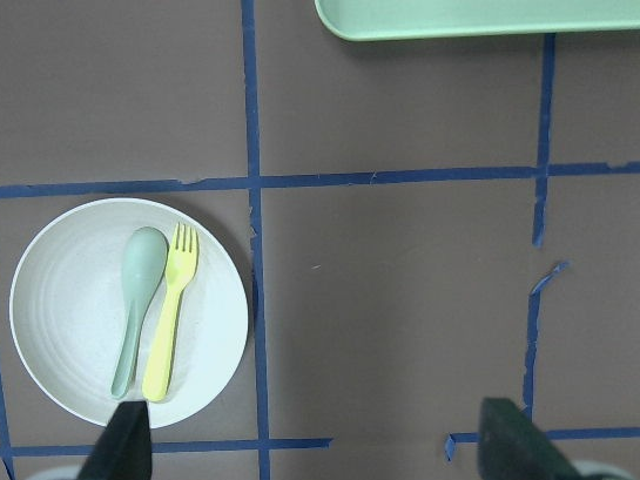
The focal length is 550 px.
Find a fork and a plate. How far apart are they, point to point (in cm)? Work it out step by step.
Fork: pixel (184, 245), depth: about 46.0 cm
Plate: pixel (67, 316), depth: about 48.1 cm
Gap across the image: about 12.2 cm
Depth gap = 48.1 - 46.0 = 2.1 cm
Straight-line distance = sqrt(gap across the image^2 + depth gap^2) = sqrt(12.2^2 + 2.1^2) = 12.4 cm
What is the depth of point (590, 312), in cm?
47.4
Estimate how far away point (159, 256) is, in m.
0.462
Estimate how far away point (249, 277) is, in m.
0.475
